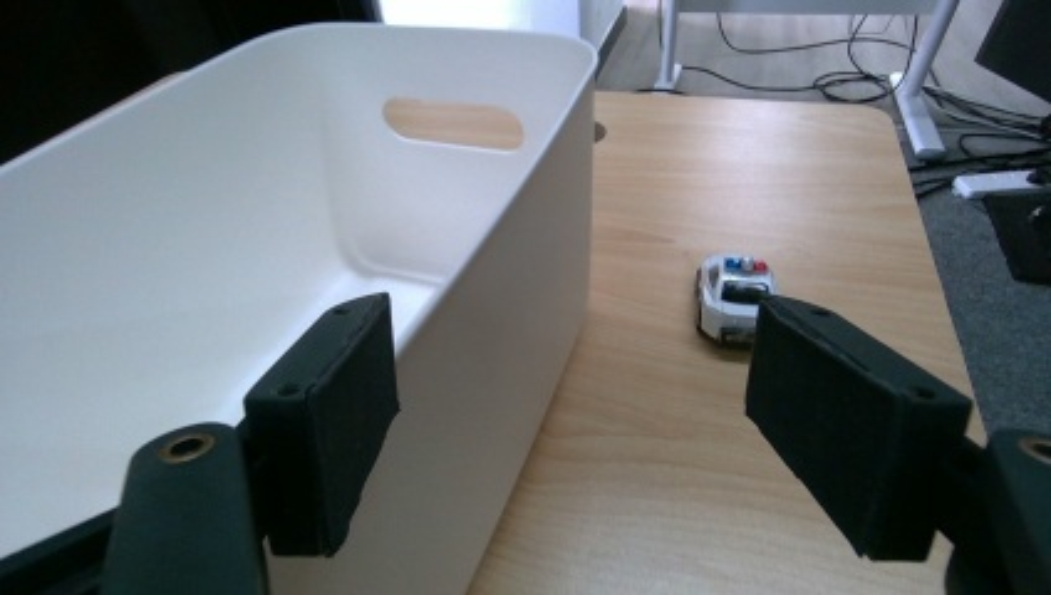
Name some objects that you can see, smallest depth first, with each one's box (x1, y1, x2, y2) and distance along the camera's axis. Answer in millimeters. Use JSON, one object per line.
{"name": "white plastic bin", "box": [0, 25, 595, 595], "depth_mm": 246}
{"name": "silver toy car", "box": [694, 253, 776, 345], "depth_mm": 276}
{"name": "white power strip", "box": [952, 171, 1051, 198], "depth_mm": 1336}
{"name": "black cable", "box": [684, 15, 917, 104], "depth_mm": 1803}

